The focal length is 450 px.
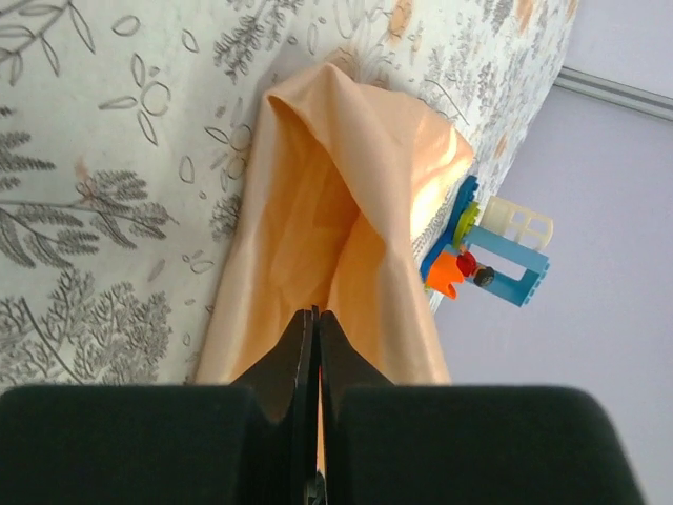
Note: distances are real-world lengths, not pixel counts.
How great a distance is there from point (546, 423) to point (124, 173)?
0.346 feet

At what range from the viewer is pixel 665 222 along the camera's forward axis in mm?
804

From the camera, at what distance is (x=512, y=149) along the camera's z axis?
749 millimetres

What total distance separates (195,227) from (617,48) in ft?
2.692

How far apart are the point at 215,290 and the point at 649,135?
0.919m

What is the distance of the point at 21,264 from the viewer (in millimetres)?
95

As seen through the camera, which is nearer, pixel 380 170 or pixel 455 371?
pixel 380 170

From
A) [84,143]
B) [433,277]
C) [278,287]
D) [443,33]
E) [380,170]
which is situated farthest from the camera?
[433,277]

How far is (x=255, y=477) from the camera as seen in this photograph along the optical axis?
42 mm

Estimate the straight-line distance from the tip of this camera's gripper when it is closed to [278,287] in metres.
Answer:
0.045

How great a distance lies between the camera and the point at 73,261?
10.7cm

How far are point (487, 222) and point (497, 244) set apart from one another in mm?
29

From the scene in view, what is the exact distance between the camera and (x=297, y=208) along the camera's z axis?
0.588 ft

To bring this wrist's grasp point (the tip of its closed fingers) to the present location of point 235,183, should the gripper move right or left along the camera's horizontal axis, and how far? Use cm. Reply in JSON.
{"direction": "left", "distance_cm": 2.7}

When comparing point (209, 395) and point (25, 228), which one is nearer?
point (209, 395)

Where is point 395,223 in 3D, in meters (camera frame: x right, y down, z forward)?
(0.022, -0.011, 0.166)

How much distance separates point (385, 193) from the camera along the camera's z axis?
0.164m

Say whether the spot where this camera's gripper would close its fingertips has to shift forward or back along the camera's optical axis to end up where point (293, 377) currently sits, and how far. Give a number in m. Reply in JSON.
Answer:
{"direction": "back", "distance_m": 0.063}

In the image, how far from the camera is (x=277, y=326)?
196 mm

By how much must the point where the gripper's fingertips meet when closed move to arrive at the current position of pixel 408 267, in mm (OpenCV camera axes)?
(33, -15, 16)

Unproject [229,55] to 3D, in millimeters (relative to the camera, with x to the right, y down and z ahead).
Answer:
(-29, -53, 121)

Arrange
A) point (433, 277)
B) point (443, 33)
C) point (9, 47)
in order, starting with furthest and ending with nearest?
point (433, 277)
point (443, 33)
point (9, 47)

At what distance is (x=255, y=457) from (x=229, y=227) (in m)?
0.122

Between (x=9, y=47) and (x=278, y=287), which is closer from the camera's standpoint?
(x=9, y=47)

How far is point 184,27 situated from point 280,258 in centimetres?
9.7

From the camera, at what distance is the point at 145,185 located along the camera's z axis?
11.6 cm

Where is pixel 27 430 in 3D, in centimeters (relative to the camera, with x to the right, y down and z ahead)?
(-2.2, 1.3, 3.1)
